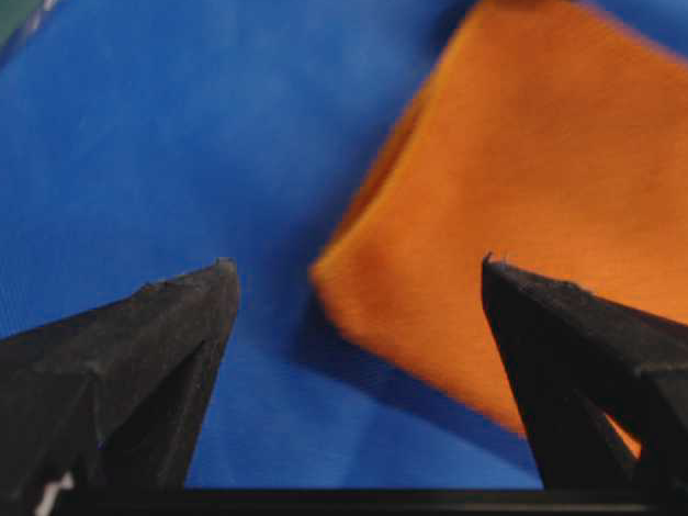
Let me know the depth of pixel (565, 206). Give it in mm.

232 millimeters.

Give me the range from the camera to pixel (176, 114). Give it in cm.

24.6 centimeters.

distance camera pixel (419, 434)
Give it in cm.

20.6 centimeters.

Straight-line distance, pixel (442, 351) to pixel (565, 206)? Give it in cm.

6.7 centimeters.

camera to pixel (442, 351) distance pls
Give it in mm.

209 millimeters.

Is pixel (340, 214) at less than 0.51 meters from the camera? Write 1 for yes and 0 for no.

1

